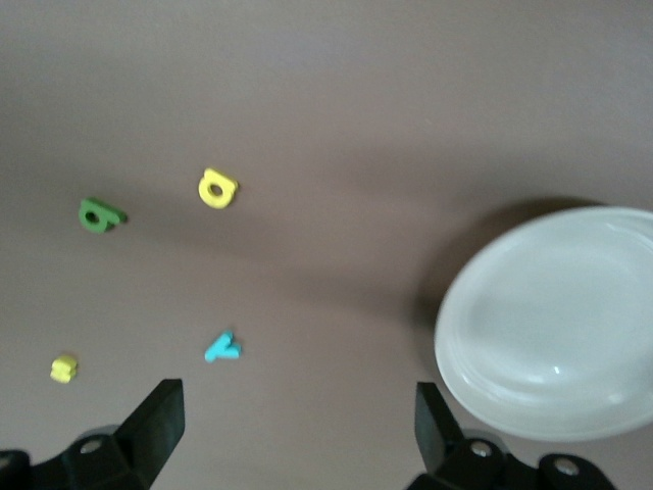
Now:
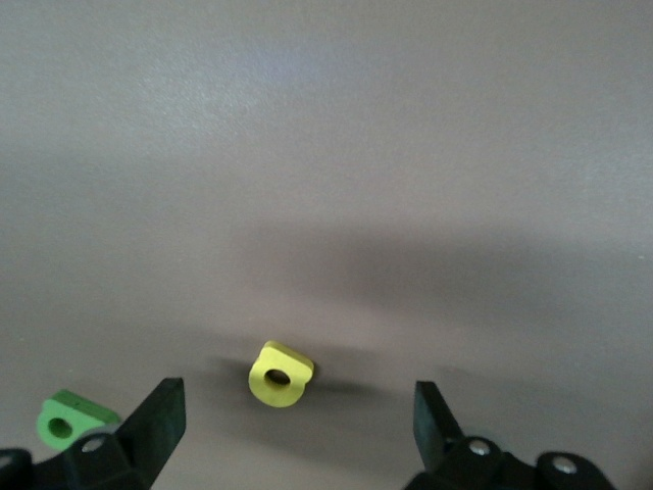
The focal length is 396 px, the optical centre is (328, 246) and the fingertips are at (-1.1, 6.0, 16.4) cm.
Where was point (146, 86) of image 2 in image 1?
out of view
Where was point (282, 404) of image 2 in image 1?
[218, 206]
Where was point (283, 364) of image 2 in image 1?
[219, 182]
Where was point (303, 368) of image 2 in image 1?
[231, 184]
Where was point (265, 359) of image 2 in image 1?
[208, 178]
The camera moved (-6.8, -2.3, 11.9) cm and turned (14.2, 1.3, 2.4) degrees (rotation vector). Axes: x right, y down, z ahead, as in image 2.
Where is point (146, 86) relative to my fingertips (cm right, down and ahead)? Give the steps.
In image 1: out of view, so can't triangulate
Depth by eye ≈ 16.2 cm
Right of the camera = (x - centre x) * depth / focal length = (146 - 328) * 16.2 / 396 = -7.4 cm
Down from the camera = (y - centre y) * depth / focal length = (86 - 246) * 16.2 / 396 = -6.5 cm
From the fingertips = (right, down, depth) - fingertips = (-7.4, -6.5, 16.2) - (-1.1, 6.0, 16.4) = (-6.3, -12.5, -0.2) cm
Between the fingers? no
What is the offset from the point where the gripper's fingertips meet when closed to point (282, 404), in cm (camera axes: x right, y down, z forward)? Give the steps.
In image 1: (218, 206)
Lens distortion: small
With the camera's turn undone = (218, 206) rotated by (-14.2, -1.3, -2.4) degrees = (208, 310)
Shift in y = 310 - 404 = -94 px
Pixels from centre = 310 - 246 = 64 px
Depth = (focal length * move down - pixels from centre * move ahead) / shift = (396 * (-2.3) - 64 * 11.9) / (-94) = (-910.8 - 761.6) / (-94) = -1672.4 / (-94) = 17.8 cm
Right of the camera = (x - centre x) * depth / focal length = (282 - 328) * 17.8 / 396 = -2.1 cm
Down from the camera = (y - centre y) * depth / focal length = (404 - 246) * 17.8 / 396 = 7.1 cm
From the fingertips = (right, down, depth) - fingertips = (-2.1, 7.1, 17.8) - (-1.1, 6.0, 16.4) = (-1.0, 1.1, 1.4) cm
Between the fingers? maybe
